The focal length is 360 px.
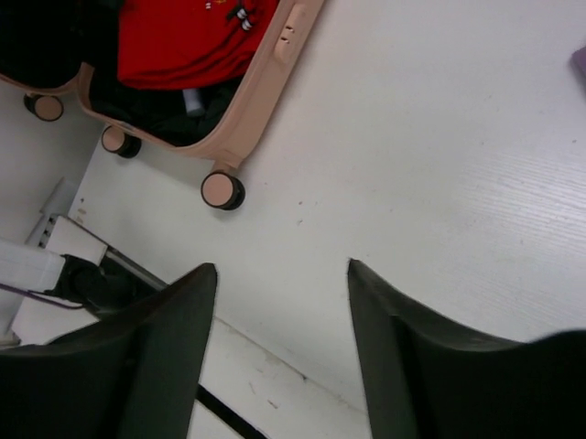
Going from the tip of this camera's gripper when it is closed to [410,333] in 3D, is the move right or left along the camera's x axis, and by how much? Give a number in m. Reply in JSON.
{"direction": "right", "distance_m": 0.029}

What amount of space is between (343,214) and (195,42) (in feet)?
1.164

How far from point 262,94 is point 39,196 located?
0.625m

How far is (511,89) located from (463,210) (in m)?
0.151

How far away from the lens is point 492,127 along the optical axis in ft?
1.361

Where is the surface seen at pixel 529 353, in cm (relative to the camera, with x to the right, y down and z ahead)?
(2.5, 1.4, 3.9)

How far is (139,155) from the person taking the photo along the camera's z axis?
0.701 m

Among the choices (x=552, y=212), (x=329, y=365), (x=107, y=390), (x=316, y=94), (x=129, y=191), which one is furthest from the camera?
(x=129, y=191)

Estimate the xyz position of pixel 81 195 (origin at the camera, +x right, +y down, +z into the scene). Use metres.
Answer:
(-0.458, -0.058, 0.769)

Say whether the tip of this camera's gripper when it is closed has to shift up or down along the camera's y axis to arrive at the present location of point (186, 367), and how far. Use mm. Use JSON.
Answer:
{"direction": "down", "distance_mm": 23}

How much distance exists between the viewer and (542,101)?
0.396 m

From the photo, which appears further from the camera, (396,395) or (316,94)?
(316,94)

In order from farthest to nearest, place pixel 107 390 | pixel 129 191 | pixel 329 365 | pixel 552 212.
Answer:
pixel 129 191, pixel 329 365, pixel 552 212, pixel 107 390

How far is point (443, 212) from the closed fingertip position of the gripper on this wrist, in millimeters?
329

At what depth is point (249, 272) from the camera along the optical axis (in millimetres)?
533

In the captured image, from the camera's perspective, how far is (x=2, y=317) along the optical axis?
79.6 cm

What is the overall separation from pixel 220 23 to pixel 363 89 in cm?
24.0

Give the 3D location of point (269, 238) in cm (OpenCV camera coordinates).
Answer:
(-3.6, 2.3, 52.8)

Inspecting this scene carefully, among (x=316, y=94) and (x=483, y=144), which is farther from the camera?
(x=316, y=94)

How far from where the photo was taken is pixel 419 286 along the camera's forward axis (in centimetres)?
42.1

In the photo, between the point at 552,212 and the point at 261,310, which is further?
the point at 261,310

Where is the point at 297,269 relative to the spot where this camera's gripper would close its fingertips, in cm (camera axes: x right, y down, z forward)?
(0.9, 4.6, 34.9)

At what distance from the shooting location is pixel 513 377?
4.2cm

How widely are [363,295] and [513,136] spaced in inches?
15.22

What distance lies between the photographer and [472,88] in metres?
0.433

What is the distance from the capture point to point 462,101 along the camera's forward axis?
1.429 feet

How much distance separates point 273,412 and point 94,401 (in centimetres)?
46.8
